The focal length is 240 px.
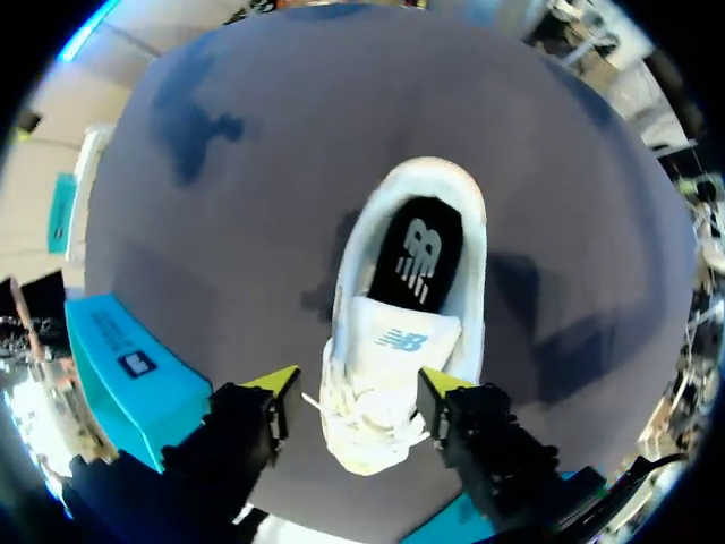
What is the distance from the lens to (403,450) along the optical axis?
139 millimetres

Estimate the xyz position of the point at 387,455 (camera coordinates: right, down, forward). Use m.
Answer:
(0.020, 0.127, 0.136)

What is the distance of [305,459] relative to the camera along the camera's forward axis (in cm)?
25.9

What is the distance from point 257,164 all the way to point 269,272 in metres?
0.125

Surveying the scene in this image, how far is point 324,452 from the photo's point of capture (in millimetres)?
252

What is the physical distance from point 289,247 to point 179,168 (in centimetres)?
23.7

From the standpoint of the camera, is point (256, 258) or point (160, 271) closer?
point (256, 258)

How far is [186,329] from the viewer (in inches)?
10.59

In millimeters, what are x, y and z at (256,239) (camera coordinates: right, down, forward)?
(-112, -41, 240)

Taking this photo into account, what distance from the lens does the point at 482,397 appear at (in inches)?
2.79

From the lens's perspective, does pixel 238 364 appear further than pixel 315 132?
Yes

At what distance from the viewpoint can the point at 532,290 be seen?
20.2 cm

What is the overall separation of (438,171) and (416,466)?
1.075 feet

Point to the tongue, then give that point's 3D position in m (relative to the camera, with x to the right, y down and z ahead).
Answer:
(399, 339), at (0.021, 0.033, 0.123)

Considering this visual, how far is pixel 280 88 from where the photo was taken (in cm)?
22.1

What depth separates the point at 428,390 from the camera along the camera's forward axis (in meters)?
0.090

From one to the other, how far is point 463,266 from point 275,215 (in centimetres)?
18.8

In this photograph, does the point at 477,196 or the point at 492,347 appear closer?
the point at 477,196
